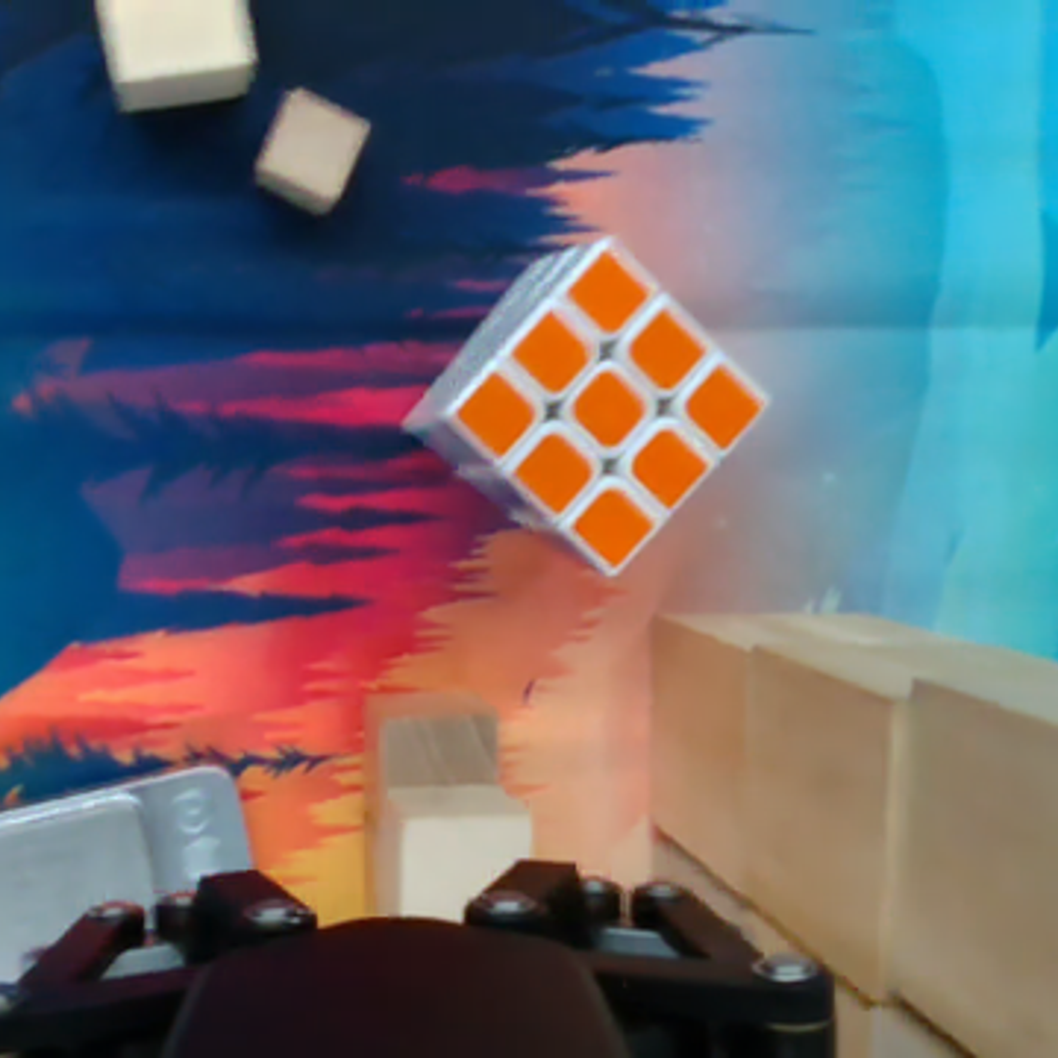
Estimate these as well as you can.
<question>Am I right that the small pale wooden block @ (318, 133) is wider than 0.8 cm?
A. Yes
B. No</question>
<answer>A</answer>
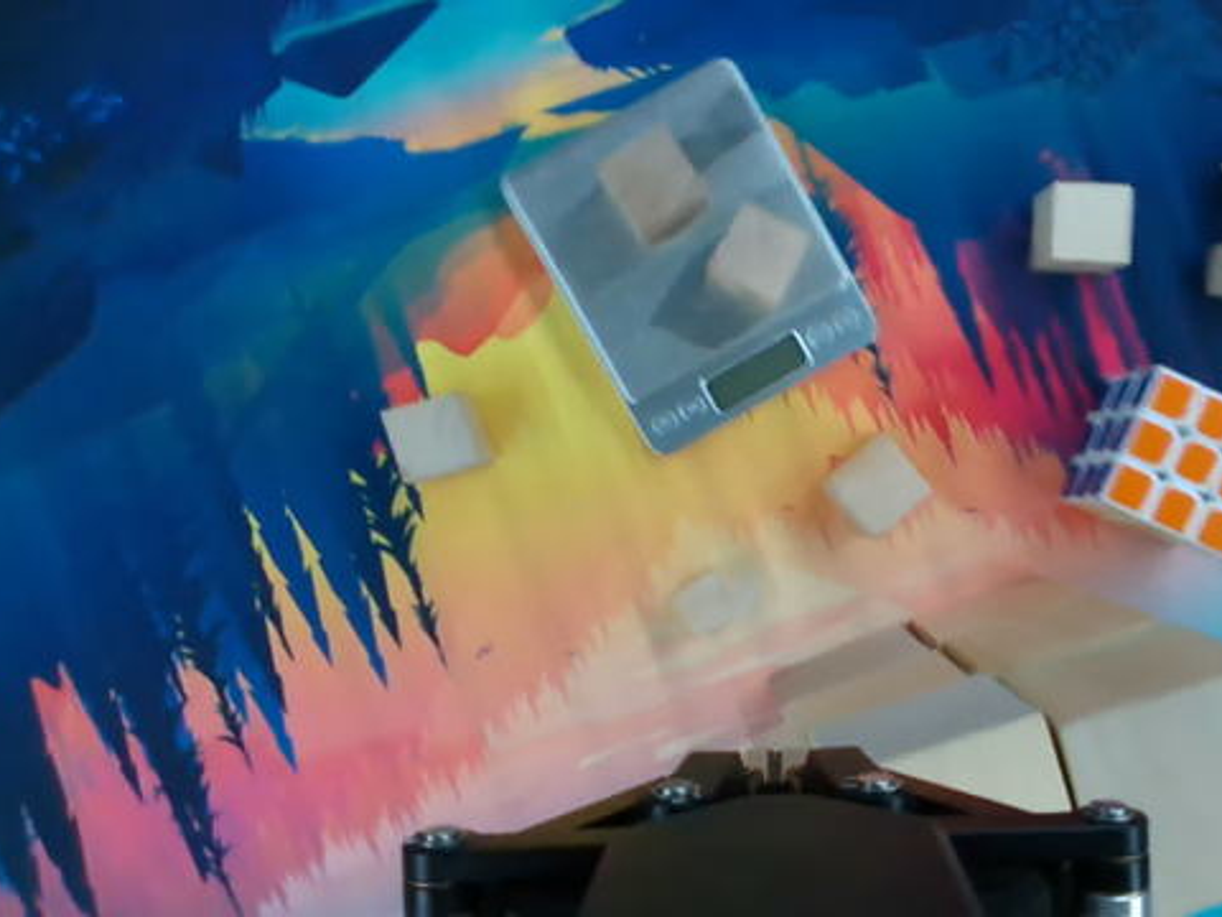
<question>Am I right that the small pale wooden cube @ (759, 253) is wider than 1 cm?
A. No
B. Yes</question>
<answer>B</answer>
